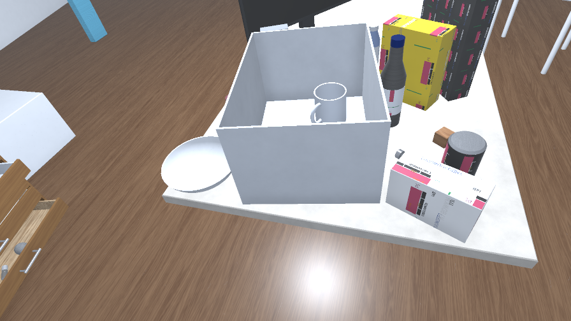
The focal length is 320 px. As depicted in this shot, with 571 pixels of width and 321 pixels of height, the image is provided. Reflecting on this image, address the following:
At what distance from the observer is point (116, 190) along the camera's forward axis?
1.742 meters

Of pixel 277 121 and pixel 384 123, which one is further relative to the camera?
pixel 277 121

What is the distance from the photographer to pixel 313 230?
1.407 m

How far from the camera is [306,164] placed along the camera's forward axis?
1.994 feet

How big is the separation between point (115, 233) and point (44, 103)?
1034 mm

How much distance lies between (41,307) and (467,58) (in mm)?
1776

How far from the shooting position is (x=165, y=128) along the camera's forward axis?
6.871ft

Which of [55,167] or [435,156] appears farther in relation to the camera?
[55,167]

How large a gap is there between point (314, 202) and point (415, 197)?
0.204 metres

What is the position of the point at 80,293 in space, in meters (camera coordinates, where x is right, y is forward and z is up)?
(-0.860, 1.333, -0.558)

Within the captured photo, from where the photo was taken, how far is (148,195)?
168.4 cm

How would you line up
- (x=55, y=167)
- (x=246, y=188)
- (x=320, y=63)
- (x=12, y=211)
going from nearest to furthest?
(x=246, y=188), (x=320, y=63), (x=12, y=211), (x=55, y=167)

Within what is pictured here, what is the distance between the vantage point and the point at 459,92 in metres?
0.869

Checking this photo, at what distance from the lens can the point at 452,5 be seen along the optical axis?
77.0 centimetres

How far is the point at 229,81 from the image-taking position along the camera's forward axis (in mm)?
2426

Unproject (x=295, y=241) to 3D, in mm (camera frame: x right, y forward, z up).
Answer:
(43, 1380, -351)

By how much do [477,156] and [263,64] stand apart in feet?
1.922
